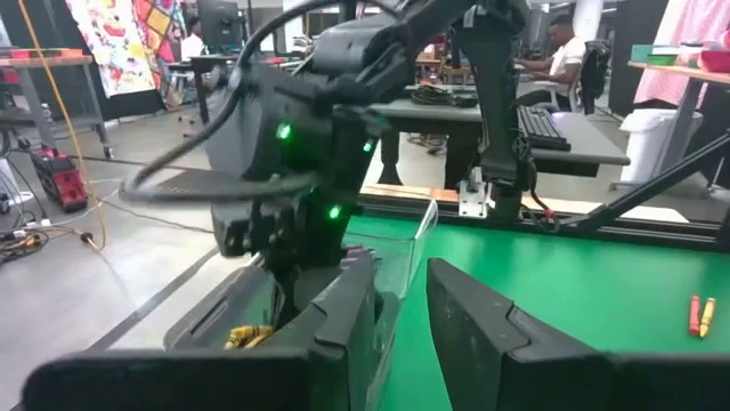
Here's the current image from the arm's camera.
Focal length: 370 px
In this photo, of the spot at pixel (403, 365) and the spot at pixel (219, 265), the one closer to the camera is the spot at pixel (403, 365).
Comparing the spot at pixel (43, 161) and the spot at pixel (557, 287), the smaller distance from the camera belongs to the spot at pixel (557, 287).
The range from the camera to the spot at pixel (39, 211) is 2602 millimeters.
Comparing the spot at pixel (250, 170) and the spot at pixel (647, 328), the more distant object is the spot at pixel (647, 328).
